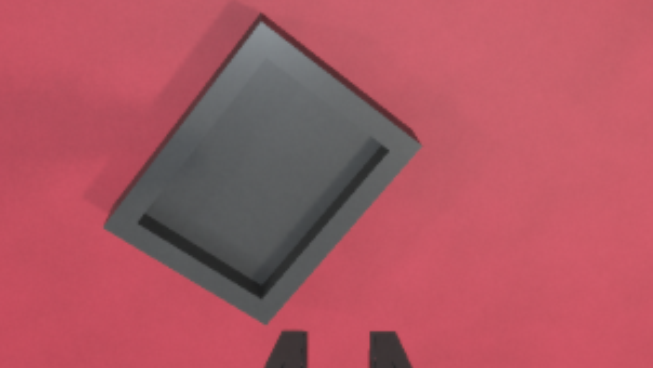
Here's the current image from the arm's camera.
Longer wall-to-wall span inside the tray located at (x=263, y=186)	0.067 metres
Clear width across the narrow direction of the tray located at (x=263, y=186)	0.049 metres
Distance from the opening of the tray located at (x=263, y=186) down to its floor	0.009 metres
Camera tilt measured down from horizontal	66 degrees
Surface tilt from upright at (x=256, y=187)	90 degrees
